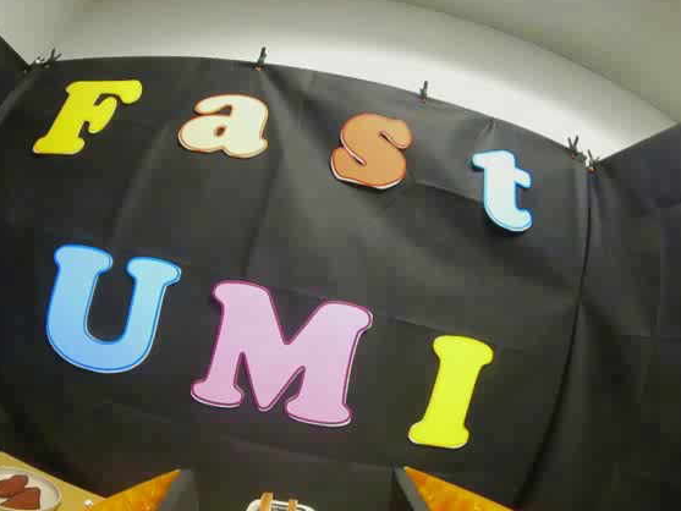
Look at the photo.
In the comparison between the spot at pixel (618, 158) and the spot at pixel (363, 351), the closer to the camera is the spot at pixel (363, 351).
Of the spot at pixel (201, 33) and the spot at pixel (28, 132), the lower depth value goes to the spot at pixel (28, 132).
The actual distance between the spot at pixel (305, 94) and the spot at pixel (201, 33) is close to 604 mm.
The distance from the camera to the spot at pixel (20, 296) is 753 mm.
